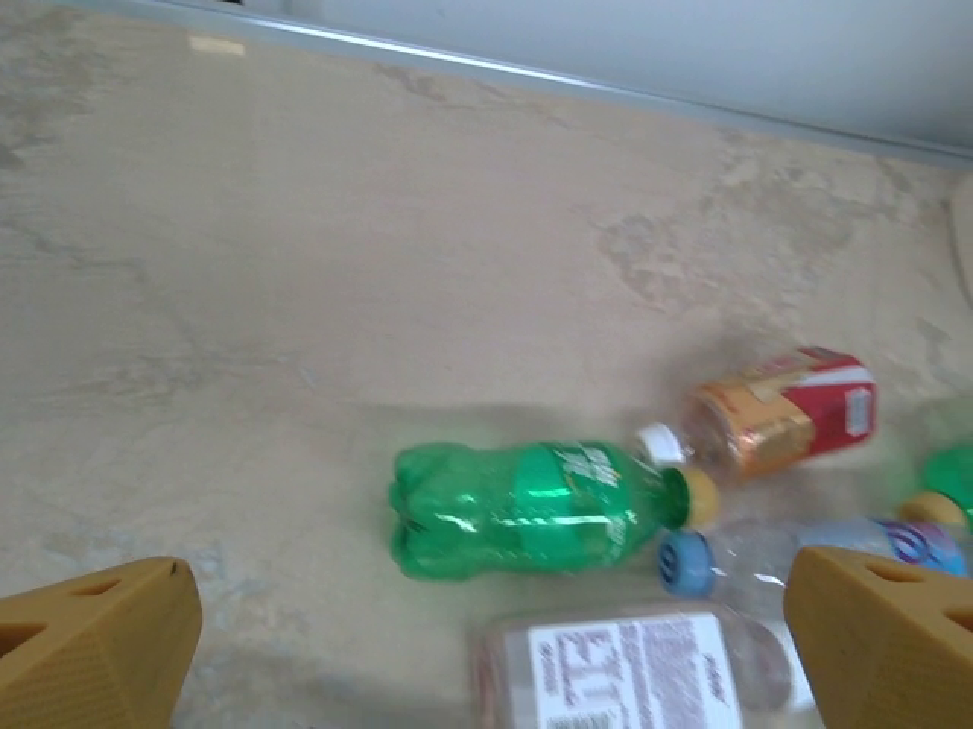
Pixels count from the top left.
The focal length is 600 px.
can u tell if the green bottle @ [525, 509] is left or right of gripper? right
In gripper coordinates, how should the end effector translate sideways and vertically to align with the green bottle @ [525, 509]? right by 2 cm; down by 10 cm
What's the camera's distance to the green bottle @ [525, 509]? 26 cm
